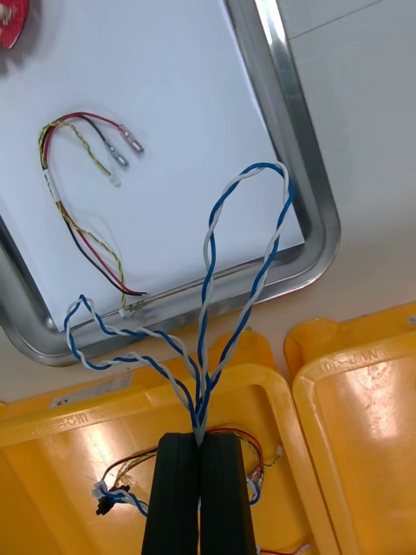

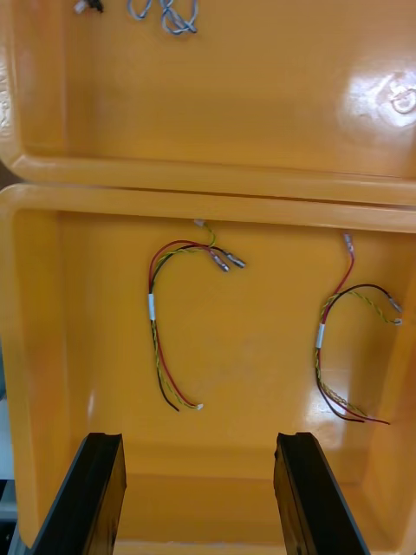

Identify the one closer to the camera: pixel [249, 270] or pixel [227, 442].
pixel [249, 270]
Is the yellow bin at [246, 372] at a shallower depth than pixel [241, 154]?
nope
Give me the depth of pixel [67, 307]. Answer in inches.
11.7
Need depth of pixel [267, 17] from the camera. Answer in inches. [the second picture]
9.4
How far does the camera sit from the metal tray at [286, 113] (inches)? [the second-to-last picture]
8.2
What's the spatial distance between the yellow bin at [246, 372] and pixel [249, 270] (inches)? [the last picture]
3.8
